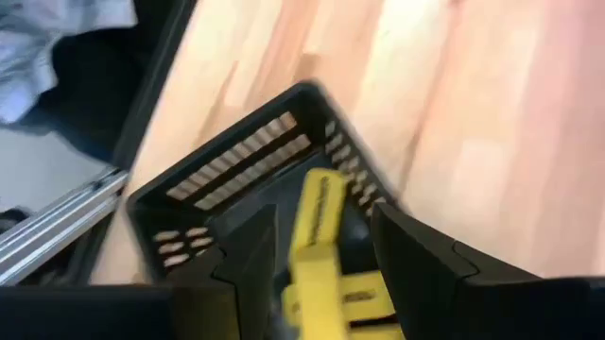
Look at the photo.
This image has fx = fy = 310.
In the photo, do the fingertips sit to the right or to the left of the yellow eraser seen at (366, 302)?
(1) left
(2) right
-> (1) left
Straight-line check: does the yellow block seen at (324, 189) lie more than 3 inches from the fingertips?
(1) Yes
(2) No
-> (2) No
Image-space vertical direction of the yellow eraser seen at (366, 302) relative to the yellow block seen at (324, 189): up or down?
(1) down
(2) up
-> (1) down
